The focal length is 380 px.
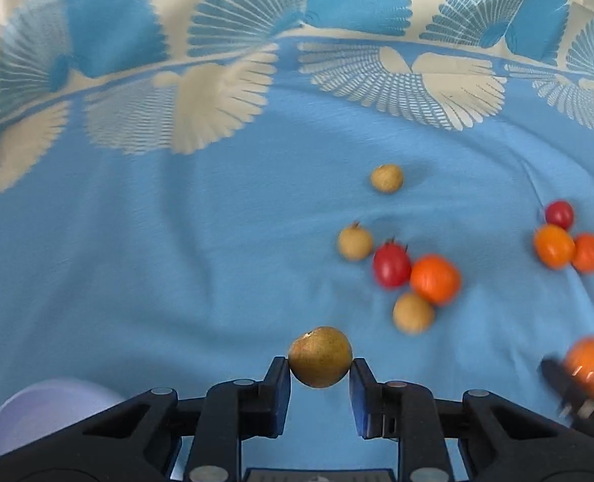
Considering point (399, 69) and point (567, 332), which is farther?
point (399, 69)

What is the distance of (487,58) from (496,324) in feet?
1.247

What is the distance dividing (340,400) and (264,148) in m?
0.234

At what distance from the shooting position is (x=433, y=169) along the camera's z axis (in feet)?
1.083

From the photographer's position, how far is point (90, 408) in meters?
0.206

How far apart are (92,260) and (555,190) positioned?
444mm

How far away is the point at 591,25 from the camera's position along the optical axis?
395 millimetres

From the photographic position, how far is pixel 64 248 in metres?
0.297

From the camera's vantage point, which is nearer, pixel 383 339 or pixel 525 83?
pixel 383 339

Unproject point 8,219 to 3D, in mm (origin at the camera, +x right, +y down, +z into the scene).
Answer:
(-319, -33, 326)

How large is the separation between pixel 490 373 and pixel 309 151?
24.5 centimetres

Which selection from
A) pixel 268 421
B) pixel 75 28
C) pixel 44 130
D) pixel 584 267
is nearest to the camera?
pixel 268 421

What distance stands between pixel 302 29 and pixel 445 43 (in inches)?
7.19

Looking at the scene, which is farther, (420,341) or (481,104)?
(481,104)

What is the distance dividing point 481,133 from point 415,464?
0.379 metres

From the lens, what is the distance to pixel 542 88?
0.412m

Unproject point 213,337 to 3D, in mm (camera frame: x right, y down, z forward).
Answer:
(-59, 67, 254)

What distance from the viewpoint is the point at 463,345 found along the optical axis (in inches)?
9.48

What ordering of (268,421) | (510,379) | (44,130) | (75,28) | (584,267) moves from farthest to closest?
(44,130) → (75,28) → (584,267) → (510,379) → (268,421)

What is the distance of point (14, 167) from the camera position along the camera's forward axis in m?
0.371

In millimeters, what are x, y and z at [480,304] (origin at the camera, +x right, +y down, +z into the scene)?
(138, 46, 257)

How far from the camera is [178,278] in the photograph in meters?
0.280

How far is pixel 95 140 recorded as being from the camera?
374 millimetres
